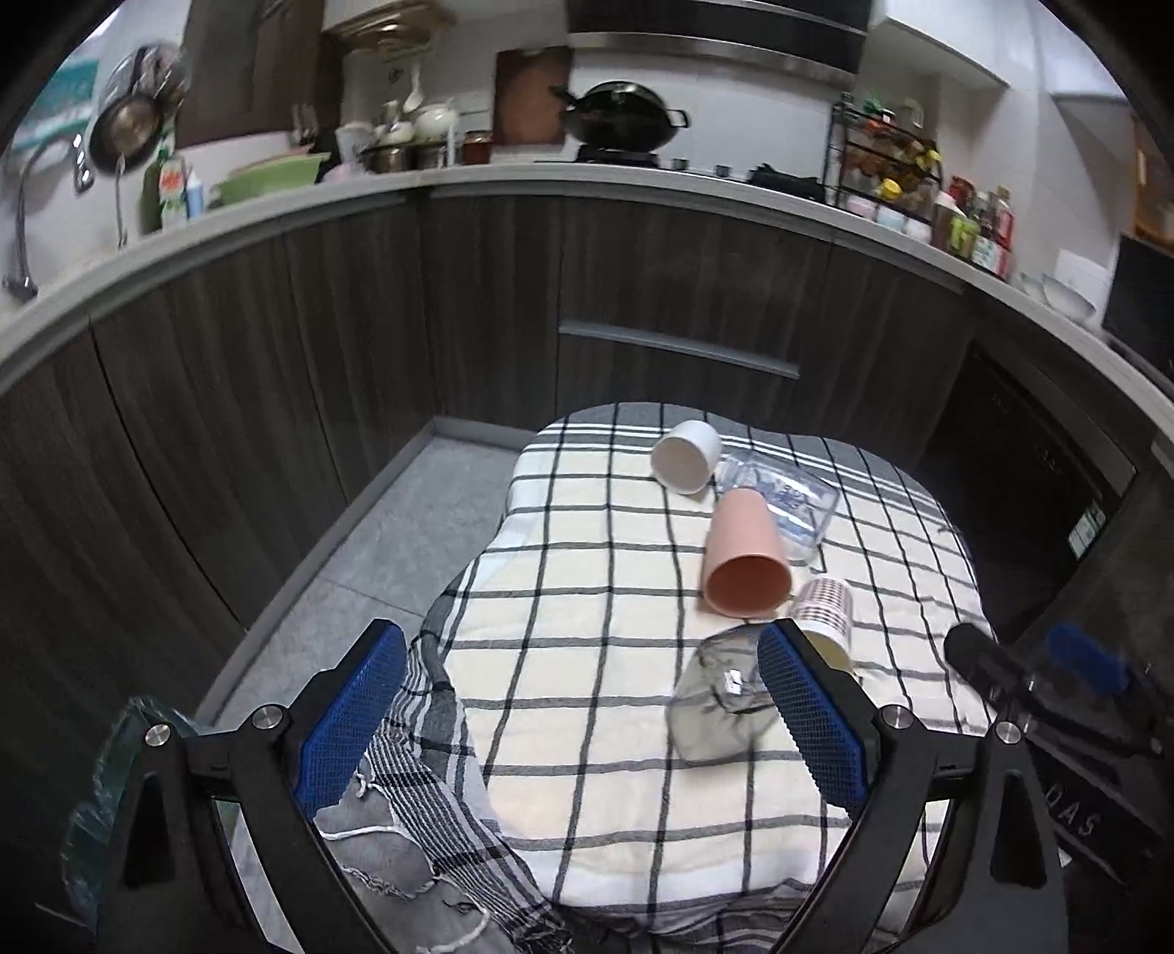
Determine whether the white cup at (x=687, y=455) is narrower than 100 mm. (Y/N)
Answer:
Y.
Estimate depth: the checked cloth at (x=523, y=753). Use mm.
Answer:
269 mm.
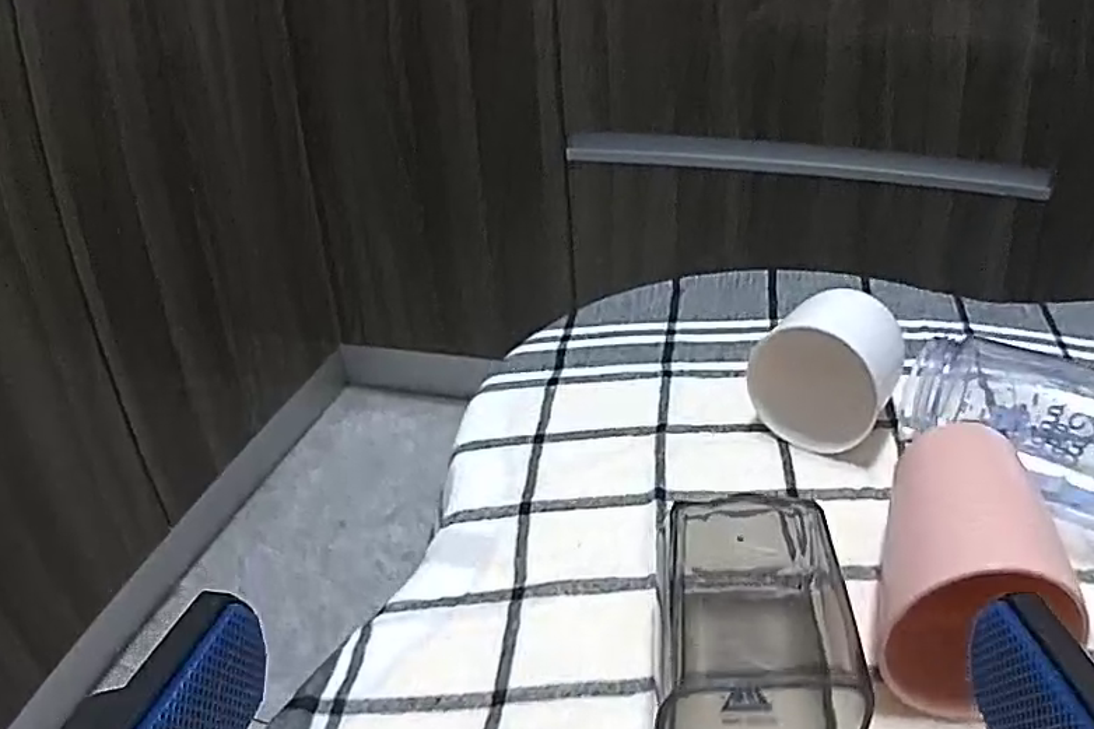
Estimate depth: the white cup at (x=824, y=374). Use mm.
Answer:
403 mm.
